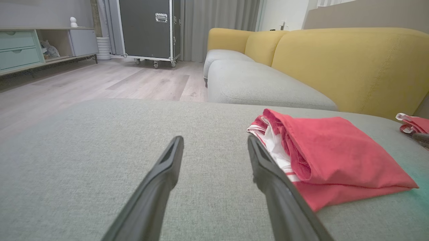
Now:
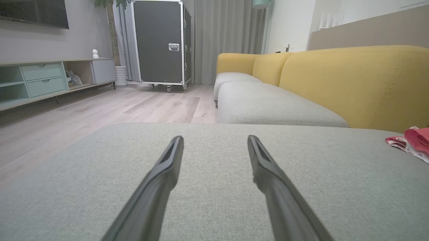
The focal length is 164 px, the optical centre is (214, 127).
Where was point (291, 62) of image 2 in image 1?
[285, 41]
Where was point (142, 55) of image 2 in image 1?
[126, 25]
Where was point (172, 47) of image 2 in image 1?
[159, 18]
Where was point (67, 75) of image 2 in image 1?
[42, 46]
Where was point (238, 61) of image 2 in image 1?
[231, 38]
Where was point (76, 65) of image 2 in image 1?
[51, 34]
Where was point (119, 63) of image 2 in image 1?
[101, 34]
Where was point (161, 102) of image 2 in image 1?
[147, 79]
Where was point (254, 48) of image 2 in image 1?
[248, 24]
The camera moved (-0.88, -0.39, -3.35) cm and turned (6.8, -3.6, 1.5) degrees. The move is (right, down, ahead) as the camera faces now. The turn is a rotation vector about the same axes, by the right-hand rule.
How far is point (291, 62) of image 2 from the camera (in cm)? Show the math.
Match in image 1: (285, 41)
Lens distortion: small
Corrected for the turn = (285, 41) rotated by (-6.8, 3.6, -1.5) degrees = (291, 61)
Shift in y = 61 - 62 = -1 px, too small to triangulate
Depth ≈ 143.5 cm
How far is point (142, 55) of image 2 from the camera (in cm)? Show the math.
Match in image 1: (126, 25)
Lens distortion: small
Corrected for the turn = (126, 25) rotated by (-6.8, 3.6, -1.5) degrees = (142, 55)
Shift in x = 142 - 142 = 0 px, too small to triangulate
Depth ≈ 246.0 cm
